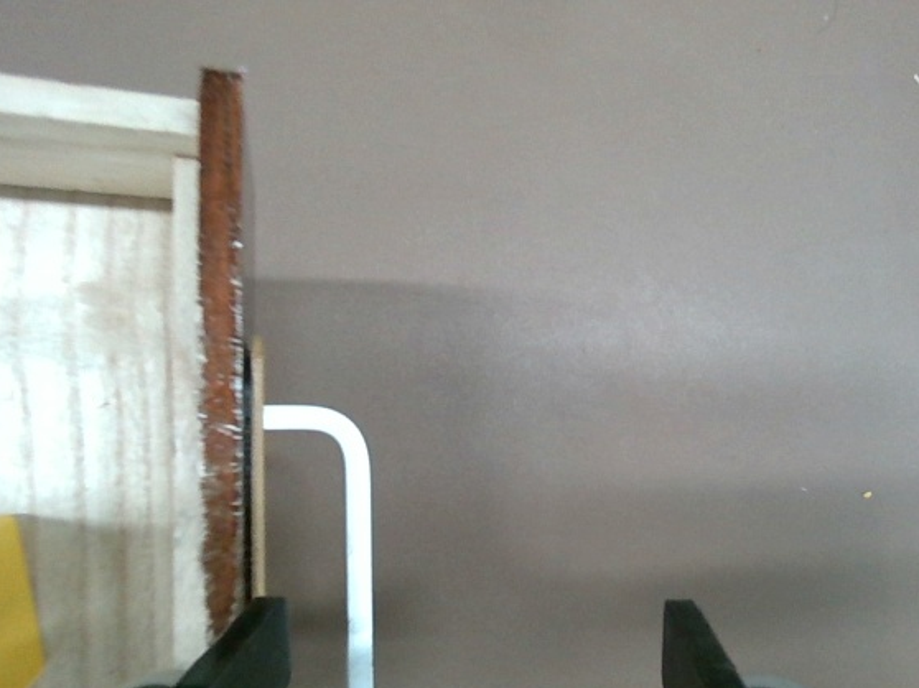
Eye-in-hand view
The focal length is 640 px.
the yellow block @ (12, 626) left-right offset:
13.8 centimetres left.
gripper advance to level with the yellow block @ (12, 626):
2.1 centimetres.
